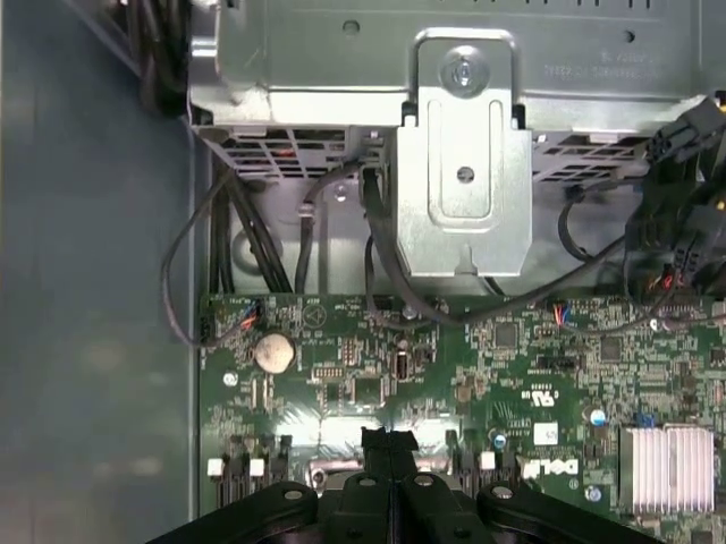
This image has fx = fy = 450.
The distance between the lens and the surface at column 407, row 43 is 0.16 meters.
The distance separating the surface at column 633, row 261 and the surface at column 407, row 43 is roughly 0.18 meters.
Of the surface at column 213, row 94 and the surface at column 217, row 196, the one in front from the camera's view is the surface at column 213, row 94.
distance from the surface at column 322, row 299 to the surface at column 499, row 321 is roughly 0.10 meters
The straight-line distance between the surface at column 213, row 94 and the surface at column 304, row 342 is 0.13 meters.
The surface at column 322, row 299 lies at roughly 0.24 meters from the camera.
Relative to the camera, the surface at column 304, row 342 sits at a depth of 0.24 meters.
